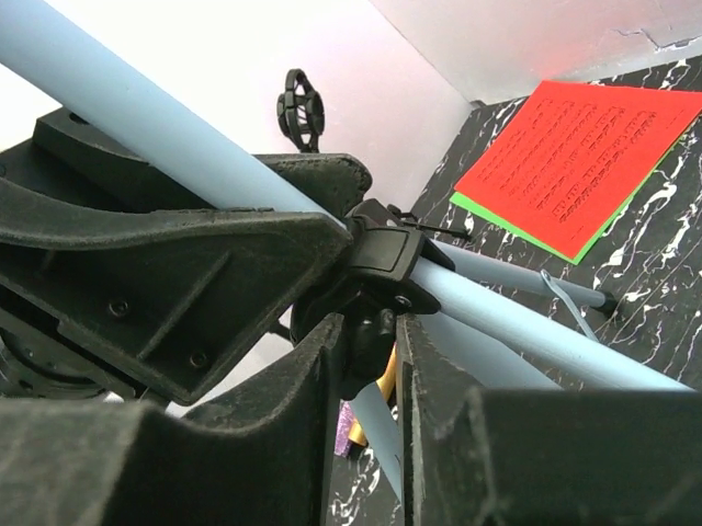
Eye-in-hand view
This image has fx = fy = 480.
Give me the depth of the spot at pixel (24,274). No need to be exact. roughly 15 cm
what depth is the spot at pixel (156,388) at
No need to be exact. roughly 16 cm
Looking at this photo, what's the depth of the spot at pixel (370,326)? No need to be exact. roughly 14 cm
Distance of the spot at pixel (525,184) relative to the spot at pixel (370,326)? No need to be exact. roughly 51 cm
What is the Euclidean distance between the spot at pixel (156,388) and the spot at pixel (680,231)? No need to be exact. roughly 41 cm
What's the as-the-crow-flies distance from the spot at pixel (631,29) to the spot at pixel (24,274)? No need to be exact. roughly 63 cm
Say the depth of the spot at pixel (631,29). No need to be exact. roughly 52 cm
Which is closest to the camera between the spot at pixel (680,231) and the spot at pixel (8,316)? the spot at pixel (8,316)
